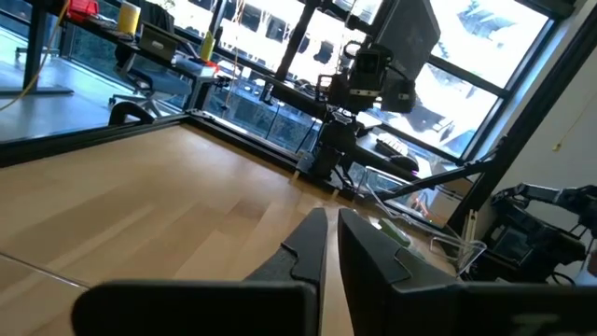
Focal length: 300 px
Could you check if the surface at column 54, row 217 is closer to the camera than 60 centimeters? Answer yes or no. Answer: yes
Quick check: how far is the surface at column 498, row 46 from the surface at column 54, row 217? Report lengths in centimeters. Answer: 374.7
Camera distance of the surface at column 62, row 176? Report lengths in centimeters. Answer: 37.7
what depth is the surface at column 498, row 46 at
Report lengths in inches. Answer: 118.5
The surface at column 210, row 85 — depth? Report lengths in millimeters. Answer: 2217
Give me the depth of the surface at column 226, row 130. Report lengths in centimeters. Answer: 81.3
